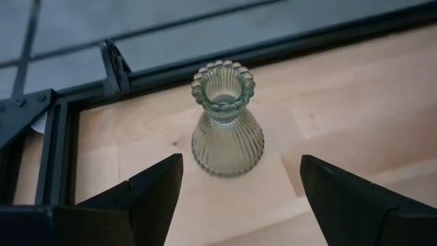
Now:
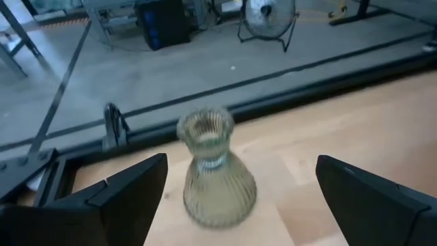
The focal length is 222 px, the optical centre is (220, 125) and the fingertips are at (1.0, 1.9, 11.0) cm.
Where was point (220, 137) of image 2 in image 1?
[238, 99]
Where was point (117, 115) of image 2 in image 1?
[116, 54]
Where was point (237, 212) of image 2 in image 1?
[245, 164]
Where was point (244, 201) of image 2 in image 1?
[252, 155]
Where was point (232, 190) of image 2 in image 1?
[243, 146]
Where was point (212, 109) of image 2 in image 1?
[229, 65]
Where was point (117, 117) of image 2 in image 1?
[116, 56]
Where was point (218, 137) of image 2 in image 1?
[236, 100]
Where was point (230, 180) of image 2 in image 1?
[242, 137]
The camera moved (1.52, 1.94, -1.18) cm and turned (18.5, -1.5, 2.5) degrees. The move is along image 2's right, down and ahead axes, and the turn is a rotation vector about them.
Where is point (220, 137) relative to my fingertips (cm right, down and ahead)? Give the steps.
In image 1: (238, 99)
Lens distortion: small
Corrected for the turn = (238, 99) rotated by (-18.5, 1.5, -2.5) degrees = (245, 171)
Disparity in y = 171 - 137 = 34 px
Pixels from centre = 171 - 125 = 46 px
Depth = (focal length * move down - pixels from centre * move ahead) / disparity = (222 * 1.94 - 46 * (-1.18)) / 34 = (430.68 - (-54.28)) / 34 = 484.96 / 34 = 14.3 cm
Right of the camera = (x - centre x) * depth / focal length = (220 - 220) * 14.3 / 222 = 0.0 cm
Down from the camera = (y - centre y) * depth / focal length = (137 - 125) * 14.3 / 222 = 0.8 cm
From the fingertips = (right, down, depth) - fingertips = (0.0, 0.8, 14.3) - (1.0, 1.9, 11.0) = (-1.0, -1.1, 3.3) cm
If I closed now, would that point be between the fingertips? no
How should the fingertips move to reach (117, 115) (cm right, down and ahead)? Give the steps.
In image 1: (116, 54)
Lens distortion: small
Corrected for the turn = (116, 54) rotated by (-18.5, 1.5, -2.5) degrees = (126, 132)
Disparity in y = 132 - 115 = 17 px
Pixels from centre = 132 - 125 = 7 px
Depth = (focal length * move down - pixels from centre * move ahead) / disparity = (222 * 1.94 - 7 * (-1.18)) / 17 = (430.68 - (-8.26)) / 17 = 438.94 / 17 = 25.8 cm
Right of the camera = (x - centre x) * depth / focal length = (117 - 220) * 25.8 / 222 = -12.0 cm
Down from the camera = (y - centre y) * depth / focal length = (115 - 125) * 25.8 / 222 = -1.2 cm
From the fingertips = (right, down, depth) - fingertips = (-12.0, -1.2, 25.8) - (1.0, 1.9, 11.0) = (-13.0, -3.1, 14.8) cm
If I closed now, would that point be between the fingertips? no
